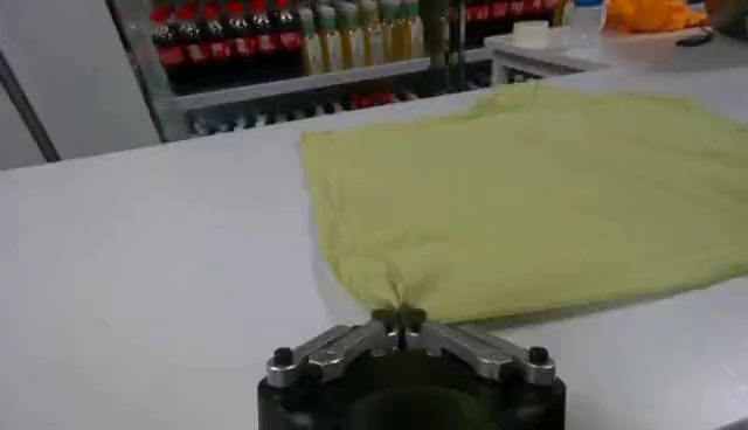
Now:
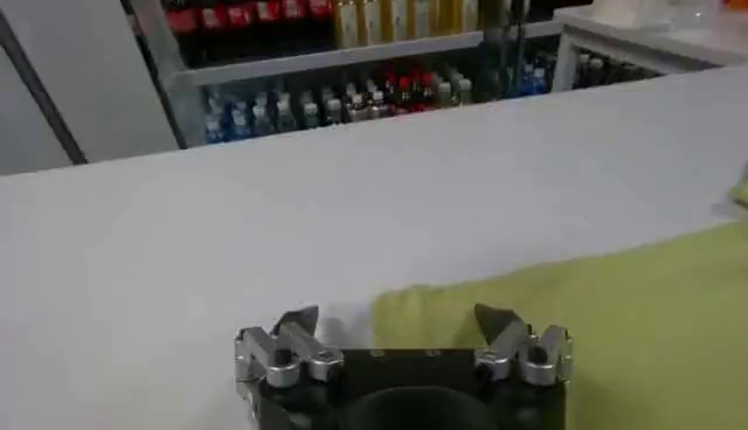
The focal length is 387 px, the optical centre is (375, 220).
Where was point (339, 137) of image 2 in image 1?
[299, 127]
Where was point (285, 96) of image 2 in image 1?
[263, 117]
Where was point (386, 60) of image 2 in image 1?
[349, 83]
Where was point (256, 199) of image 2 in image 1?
[238, 164]
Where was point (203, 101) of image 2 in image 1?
[189, 124]
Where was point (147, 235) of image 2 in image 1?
[162, 187]
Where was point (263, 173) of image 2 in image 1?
[243, 150]
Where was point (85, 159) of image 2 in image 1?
hidden
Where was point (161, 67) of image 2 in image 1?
[154, 94]
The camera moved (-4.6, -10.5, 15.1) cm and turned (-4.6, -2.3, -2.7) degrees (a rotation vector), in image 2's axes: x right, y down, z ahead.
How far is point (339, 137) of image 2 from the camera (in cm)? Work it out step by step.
In image 1: (299, 127)
Lens distortion: small
Without the rotation = (299, 127) rotated by (4.6, 2.3, 2.7) degrees = (319, 91)
Shift in y = 91 − 137 = -46 px
Pixels from centre = 91 − 220 = -129 px
Depth = (focal length × move down − pixels from centre × move ahead) / shift = (387 × (-10.5) − (-129) × 15.1) / (-46) = (-4063.5 − (-1947.9)) / (-46) = -2115.6 / (-46) = 46.0 cm
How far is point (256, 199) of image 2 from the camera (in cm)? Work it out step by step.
In image 1: (238, 164)
Lens distortion: small
Without the rotation = (238, 164) rotated by (4.6, 2.3, 2.7) degrees = (257, 127)
Shift in y = 127 − 199 = -72 px
Pixels from centre = 127 − 220 = -93 px
Depth = (focal length × move down − pixels from centre × move ahead) / shift = (387 × (-10.5) − (-93) × 15.1) / (-72) = (-4063.5 − (-1404.3)) / (-72) = -2659.2 / (-72) = 36.9 cm
